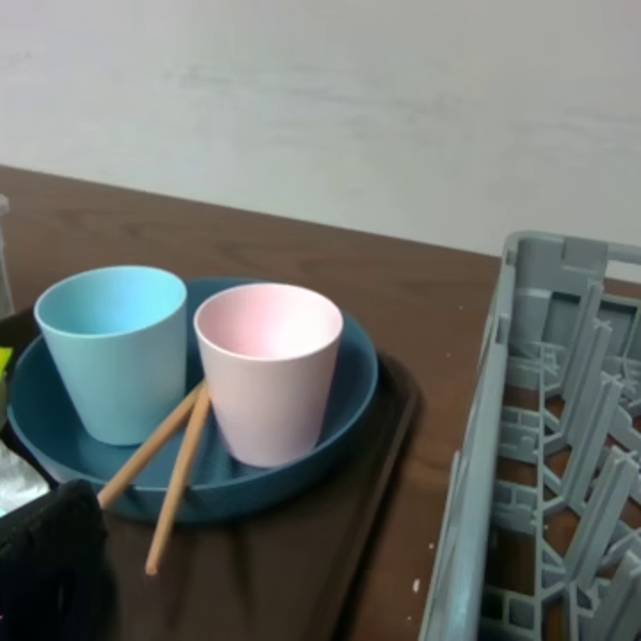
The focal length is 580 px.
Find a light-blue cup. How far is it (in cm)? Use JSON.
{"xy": [111, 314], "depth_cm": 33.2}
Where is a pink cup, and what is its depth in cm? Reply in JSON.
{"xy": [269, 326], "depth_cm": 32.8}
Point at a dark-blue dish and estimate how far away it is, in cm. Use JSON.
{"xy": [234, 488], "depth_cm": 26.5}
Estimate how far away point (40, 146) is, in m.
0.719
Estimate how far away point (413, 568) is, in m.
0.278
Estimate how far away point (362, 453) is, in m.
0.340
